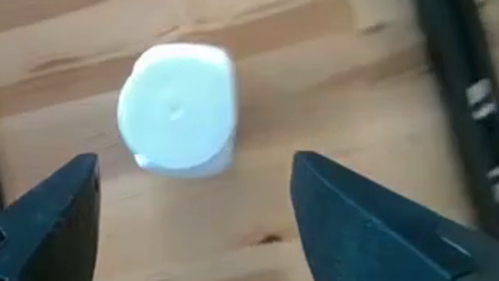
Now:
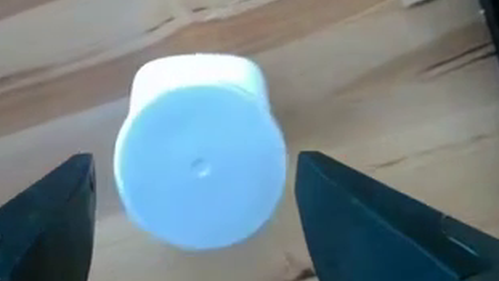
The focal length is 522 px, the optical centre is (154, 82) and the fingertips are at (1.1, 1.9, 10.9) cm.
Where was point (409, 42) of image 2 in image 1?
[361, 58]
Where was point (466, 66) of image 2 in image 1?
[406, 80]
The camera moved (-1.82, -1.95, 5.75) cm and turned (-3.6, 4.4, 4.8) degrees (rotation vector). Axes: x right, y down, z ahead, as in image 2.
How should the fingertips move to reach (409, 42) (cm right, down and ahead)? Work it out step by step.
In image 1: (361, 58)
Lens distortion: small
Corrected for the turn = (361, 58) rotated by (3.6, -4.4, -4.8) degrees = (313, 11)
Disparity in x = 313 − 409 = -96 px
Pixels from centre = 313 − 154 = 159 px
Depth = (focal length × move right − pixels from centre × move ahead) ÷ disparity = (522 × (-1.82) − 159 × 5.75) ÷ (-96) = (-950.04 − 914.25) ÷ (-96) = -1864.29 ÷ (-96) = 19.4 cm
Right of the camera = (x − centre x) × depth ÷ focal length = (409 − 154) × 19.4 ÷ 522 = 9.5 cm
Down from the camera = (y − centre y) × depth ÷ focal length = (42 − 82) × 19.4 ÷ 522 = -1.5 cm
Offset = (right, down, depth) − fingertips = (9.5, -1.5, 19.4) − (1.1, 1.9, 10.9) = (8.4, -3.4, 8.5) cm
Between the fingers? no
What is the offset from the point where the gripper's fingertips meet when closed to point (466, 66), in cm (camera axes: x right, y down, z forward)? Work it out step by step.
In image 1: (406, 80)
Lens distortion: small
Corrected for the turn = (406, 80) rotated by (3.6, -4.4, -4.8) degrees = (357, 29)
Disparity in x = 357 − 466 = -109 px
Pixels from centre = 357 − 154 = 203 px
Depth = (focal length × move right − pixels from centre × move ahead) ÷ disparity = (522 × (-1.82) − 203 × 5.75) ÷ (-109) = (-950.04 − 1167.25) ÷ (-109) = -2117.29 ÷ (-109) = 19.4 cm
Right of the camera = (x − centre x) × depth ÷ focal length = (466 − 154) × 19.4 ÷ 522 = 11.6 cm
Down from the camera = (y − centre y) × depth ÷ focal length = (66 − 82) × 19.4 ÷ 522 = -0.6 cm
Offset = (right, down, depth) − fingertips = (11.6, -0.6, 19.4) − (1.1, 1.9, 10.9) = (10.5, -2.5, 8.5) cm
Between the fingers? no
